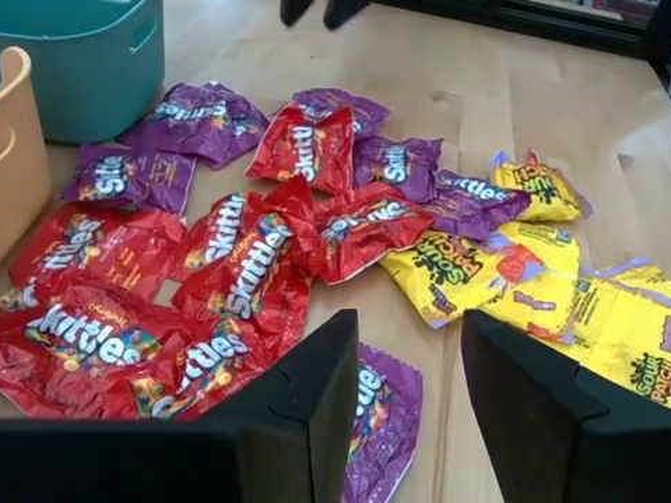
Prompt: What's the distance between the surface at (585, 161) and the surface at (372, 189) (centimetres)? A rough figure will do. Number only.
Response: 21

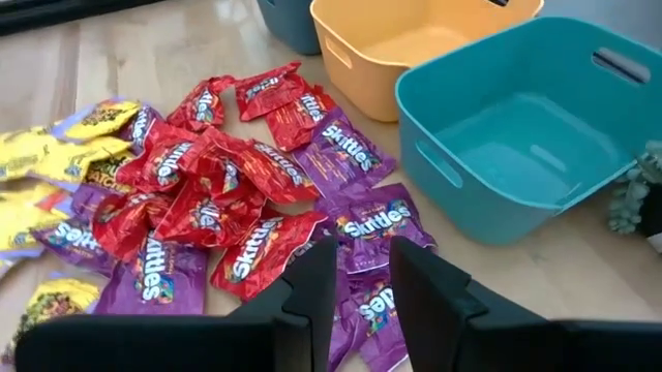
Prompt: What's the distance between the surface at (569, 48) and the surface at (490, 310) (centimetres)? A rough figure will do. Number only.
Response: 34

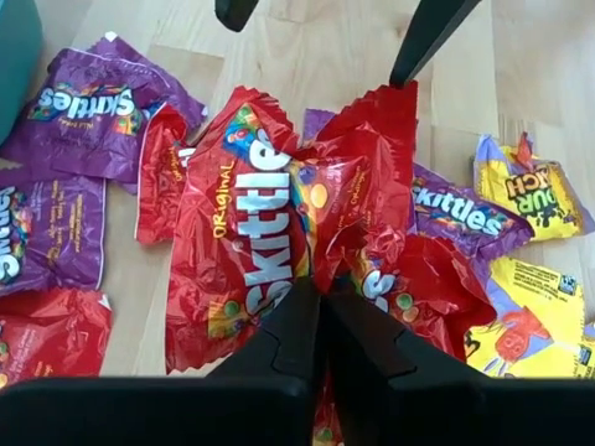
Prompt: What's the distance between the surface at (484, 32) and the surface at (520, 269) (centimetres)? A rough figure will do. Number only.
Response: 19

